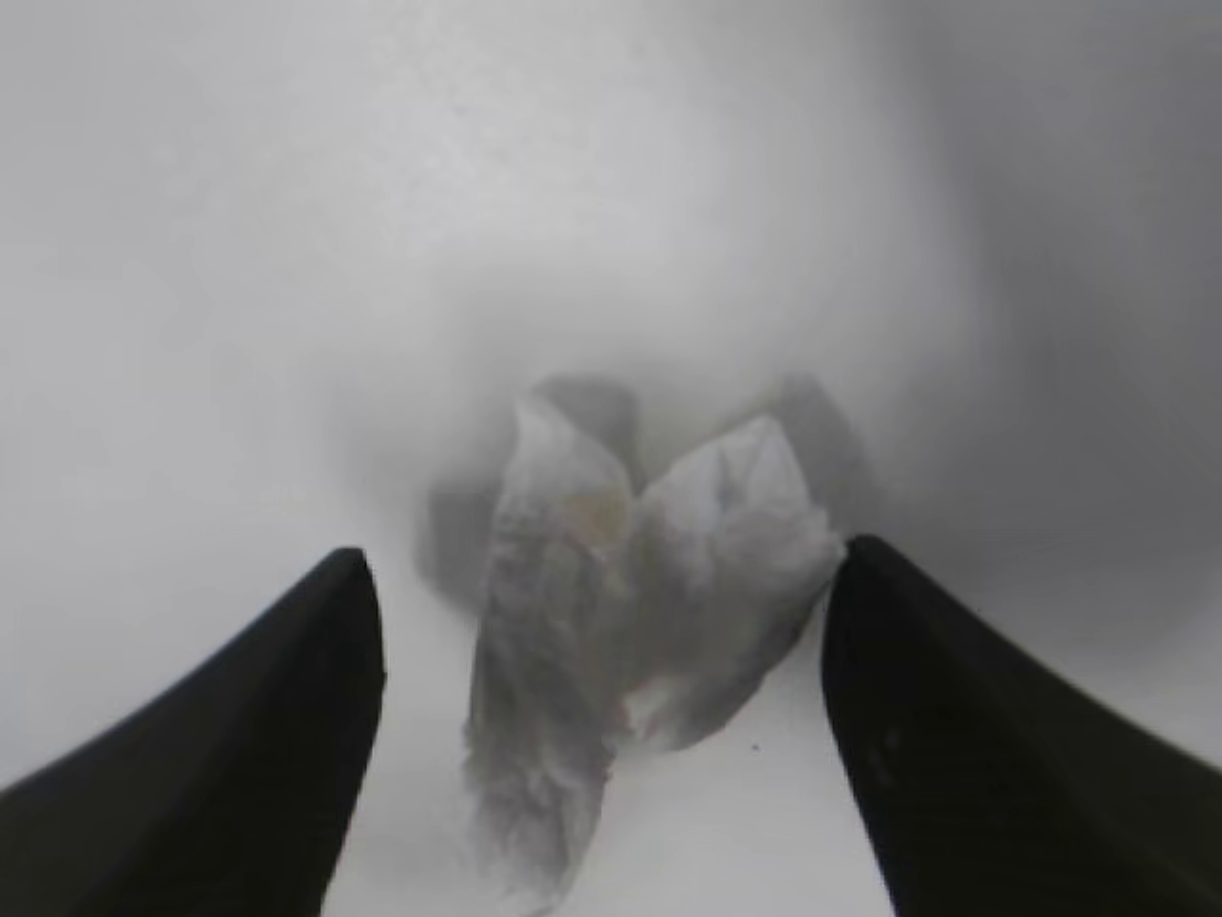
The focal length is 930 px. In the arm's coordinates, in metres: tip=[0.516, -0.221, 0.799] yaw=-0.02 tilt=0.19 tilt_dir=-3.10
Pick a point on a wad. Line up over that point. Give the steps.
Wad: at (629, 612)
Going straight down, the gripper lands at: (606, 620)
Gap right in the picture ≈ 0.003 m
Gap up in the picture ≈ 0.001 m
Picture right, in the arm's axes = (cos(yaw), sin(yaw)) = (cos(-0.02), sin(-0.02)) = (1.000, -0.020)
Picture up, in the arm's axes = (-sin(yaw), cos(yaw)) = (0.020, 1.000)
Move = gap right × picture right + gap up × picture up = 0.003 × (1.000, -0.020) + 0.001 × (0.020, 1.000) = (0.003, 0.001) m
Goal = tip + move = (0.516, -0.221) + (0.003, 0.001) = (0.519, -0.220) m
Distance to move = √(0.003² + 0.001²) = 0.003 m
Lined up already (within 0.02 m)? 0.003 < 0.02, so yes
